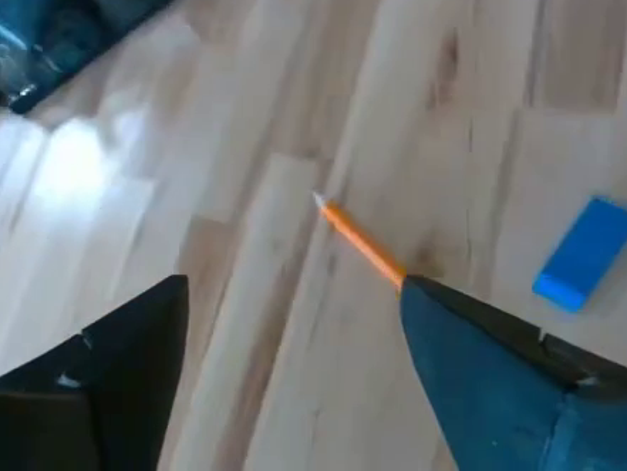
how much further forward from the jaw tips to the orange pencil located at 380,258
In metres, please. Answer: To be level with the orange pencil located at 380,258, the gripper must still advance 0.127 metres.
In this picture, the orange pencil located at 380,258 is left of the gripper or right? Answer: Measured against the claw, the orange pencil located at 380,258 lies right.
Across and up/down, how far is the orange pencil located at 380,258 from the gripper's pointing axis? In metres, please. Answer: The alignment correction needed for the orange pencil located at 380,258 in the gripper's own frame is 0.052 metres right and 0.048 metres down.
